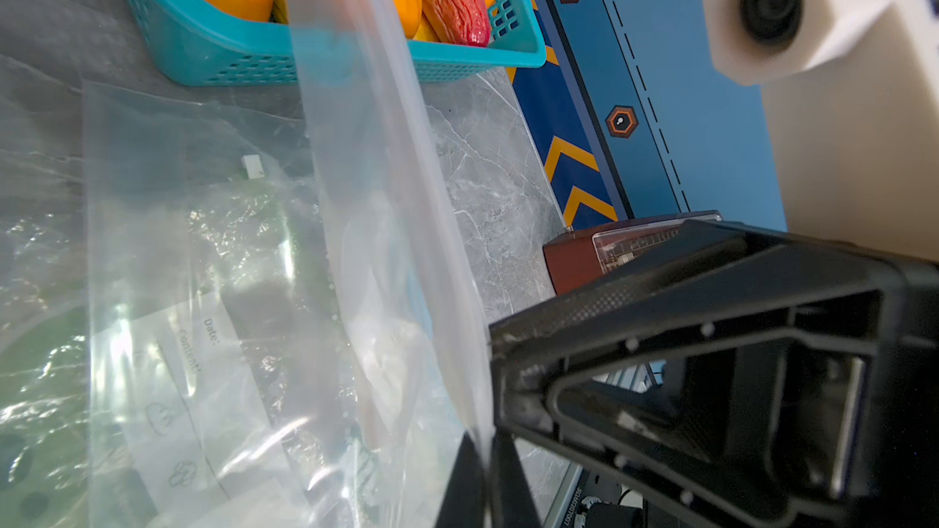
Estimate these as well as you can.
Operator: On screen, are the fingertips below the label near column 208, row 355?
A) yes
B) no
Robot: A
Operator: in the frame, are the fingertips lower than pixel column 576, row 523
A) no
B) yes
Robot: A
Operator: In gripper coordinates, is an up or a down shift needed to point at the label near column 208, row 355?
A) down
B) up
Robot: A
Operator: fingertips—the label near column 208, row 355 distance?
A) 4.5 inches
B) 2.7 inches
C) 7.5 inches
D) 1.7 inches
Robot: C
